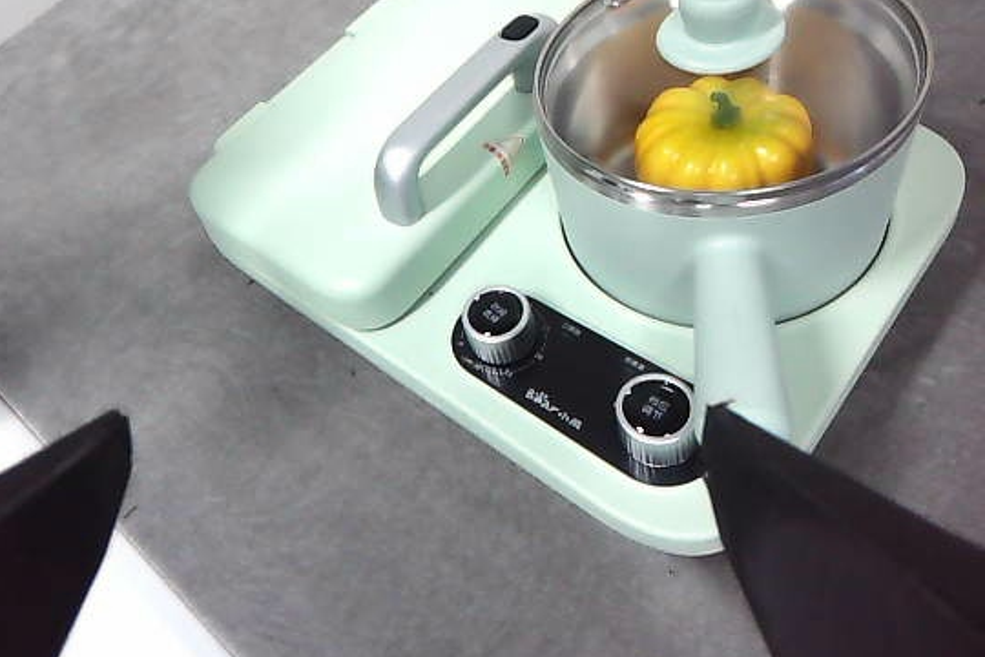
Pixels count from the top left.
After going 20 cm forward, am I still short of the pumpkin at (x=725, y=134)? (Y/N) Y
The small mint knob at (x=725, y=11): nearer than 40 cm to the end effector's fingertips? (Y/N) Y
How far left or right of the fingertips is the pumpkin at (x=725, y=134), in cm? Reply in plain English. The left/right gap between the gripper fingers and the pumpkin at (x=725, y=134) measures 14.1 cm to the right.
How far must the end effector travel sideways and vertically to aim directly at the lid at (x=732, y=59), in cm? Reply in plain English. To face the lid at (x=732, y=59) head-on, the hand should translate 12.4 cm to the right and 2.0 cm up.
Still short of the lid at (x=732, y=59) after the jaws advance 30 cm straight ahead? (Y/N) N
